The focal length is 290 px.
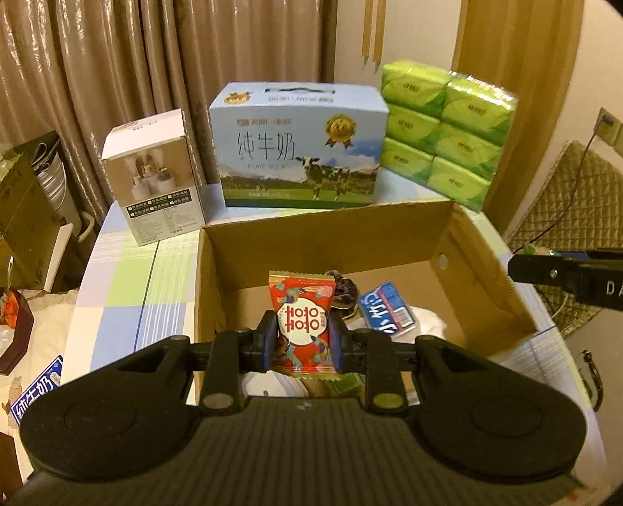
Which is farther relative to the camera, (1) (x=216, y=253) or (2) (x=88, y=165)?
(2) (x=88, y=165)

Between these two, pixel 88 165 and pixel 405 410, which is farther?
pixel 88 165

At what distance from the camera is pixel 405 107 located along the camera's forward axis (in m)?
0.49

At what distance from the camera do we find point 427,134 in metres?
0.50

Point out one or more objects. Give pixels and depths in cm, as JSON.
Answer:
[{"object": "open cardboard box", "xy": [483, 273], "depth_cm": 30.9}]

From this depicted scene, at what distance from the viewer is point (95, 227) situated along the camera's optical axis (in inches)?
51.85

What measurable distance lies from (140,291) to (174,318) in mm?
82

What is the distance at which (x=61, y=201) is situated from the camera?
3.210ft

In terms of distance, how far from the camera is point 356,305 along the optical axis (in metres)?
0.37

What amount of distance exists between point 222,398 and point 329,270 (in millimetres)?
333

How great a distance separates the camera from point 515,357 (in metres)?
0.33

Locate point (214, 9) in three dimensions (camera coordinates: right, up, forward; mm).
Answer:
(-361, 967, 842)

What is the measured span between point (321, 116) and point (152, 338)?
1.300 feet

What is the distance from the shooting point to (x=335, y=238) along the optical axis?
0.36m

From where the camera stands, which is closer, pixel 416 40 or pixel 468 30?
pixel 468 30

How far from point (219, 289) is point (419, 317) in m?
0.26

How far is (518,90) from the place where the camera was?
0.50 metres

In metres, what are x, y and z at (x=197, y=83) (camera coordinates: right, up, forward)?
(-0.460, 0.713, 1.056)
